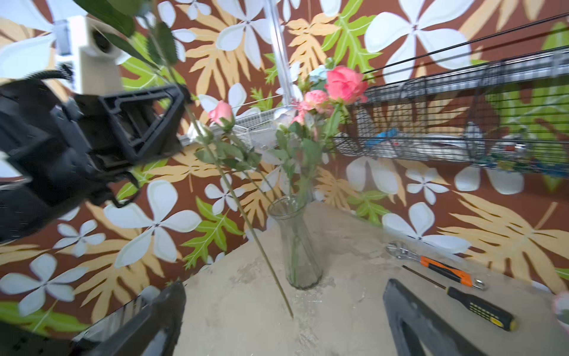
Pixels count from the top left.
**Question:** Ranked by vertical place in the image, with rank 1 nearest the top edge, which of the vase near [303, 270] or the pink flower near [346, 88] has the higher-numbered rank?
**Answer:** the vase

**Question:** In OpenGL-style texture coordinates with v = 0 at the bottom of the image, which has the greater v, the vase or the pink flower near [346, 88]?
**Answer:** the pink flower

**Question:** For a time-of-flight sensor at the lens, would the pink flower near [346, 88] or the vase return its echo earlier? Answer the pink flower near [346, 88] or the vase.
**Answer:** the pink flower

